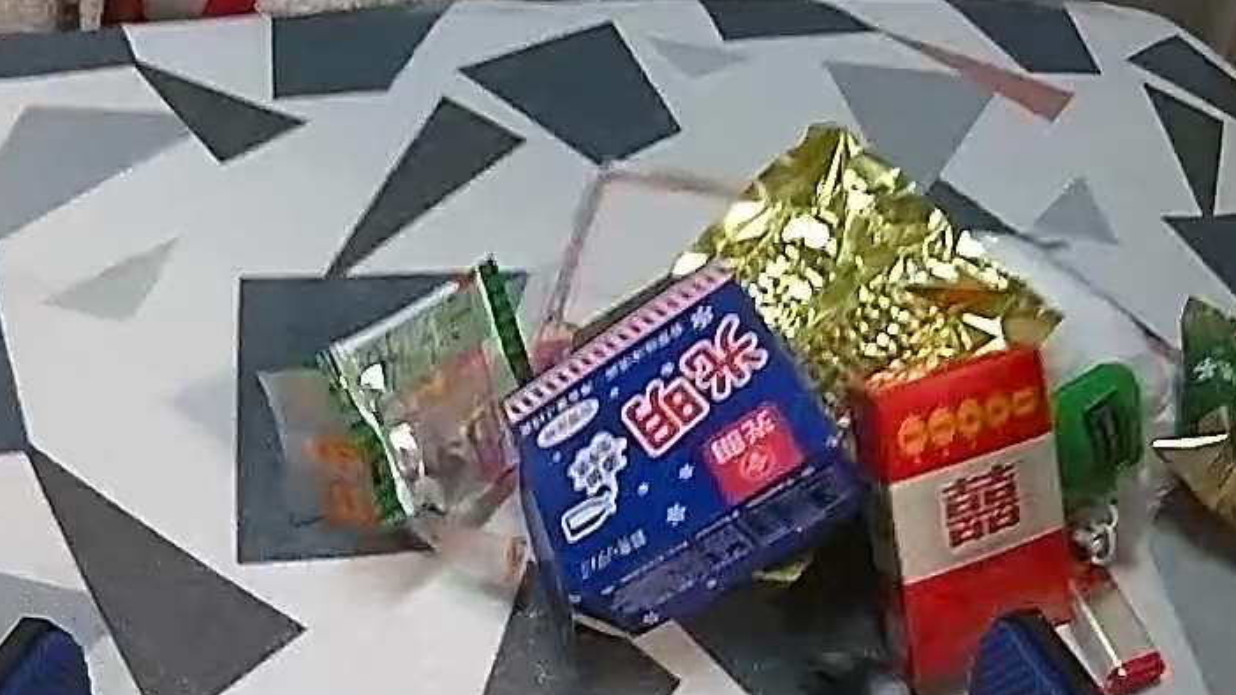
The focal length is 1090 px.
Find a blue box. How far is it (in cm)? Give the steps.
Position in the image: (678, 454)
Opposite edges: (534, 543), (803, 375)
Apparent span = √((803 - 534)² + (543 - 375)²) = 317 px
Physical span ≈ 8.7 cm
Distance = focal length × physical span / apparent span = 1090 × 8.7 / 317 = 29.9 cm
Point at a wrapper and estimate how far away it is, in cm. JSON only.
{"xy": [1235, 373], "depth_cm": 35.7}
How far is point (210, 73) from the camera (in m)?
0.58
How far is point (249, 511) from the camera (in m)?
0.35
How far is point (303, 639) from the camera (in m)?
0.31
